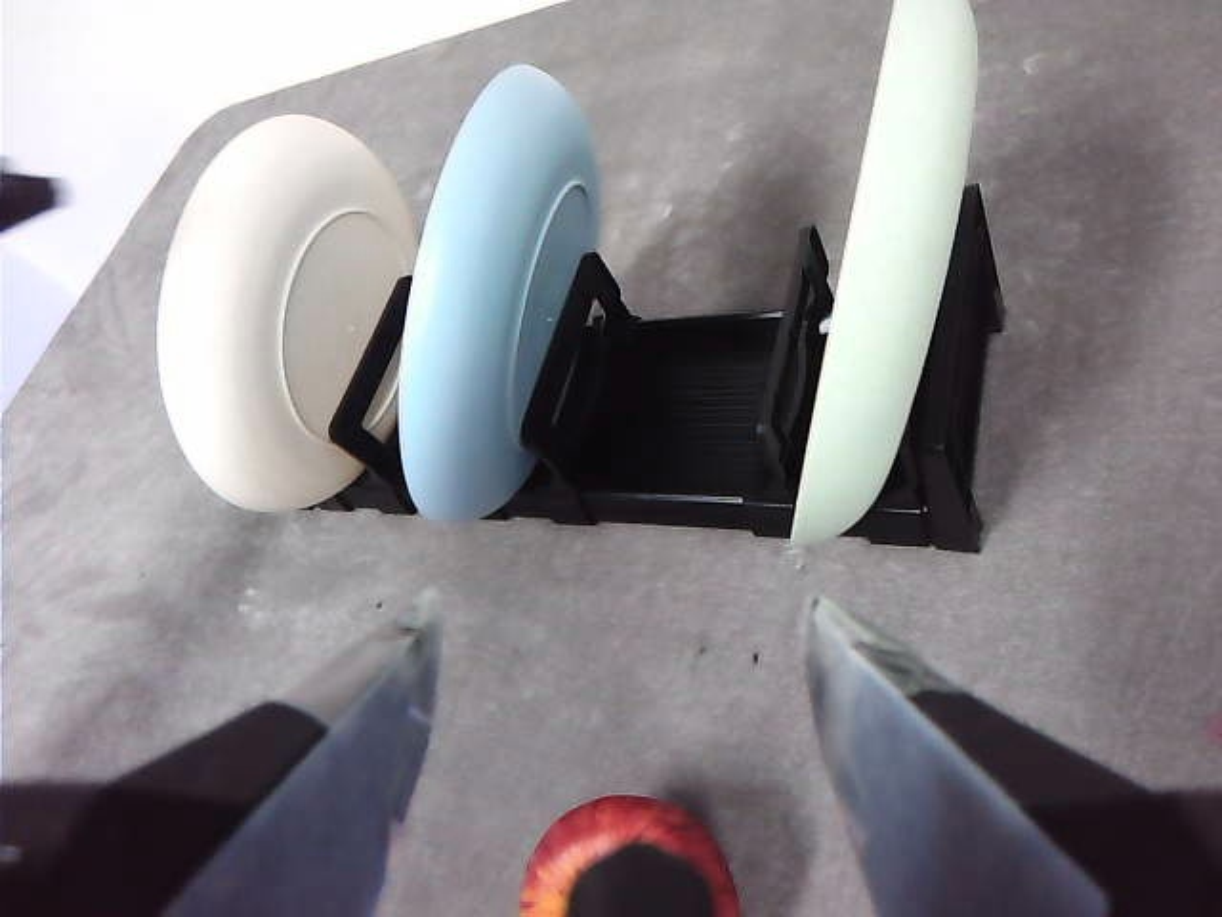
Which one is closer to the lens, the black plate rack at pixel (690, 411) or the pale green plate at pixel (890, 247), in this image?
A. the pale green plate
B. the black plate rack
A. the pale green plate
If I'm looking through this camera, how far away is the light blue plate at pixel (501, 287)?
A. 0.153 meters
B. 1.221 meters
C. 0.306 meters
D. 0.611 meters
C. 0.306 meters
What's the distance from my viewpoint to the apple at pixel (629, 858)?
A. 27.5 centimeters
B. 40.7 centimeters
A. 27.5 centimeters
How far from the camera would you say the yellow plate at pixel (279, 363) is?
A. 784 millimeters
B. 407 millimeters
B. 407 millimeters
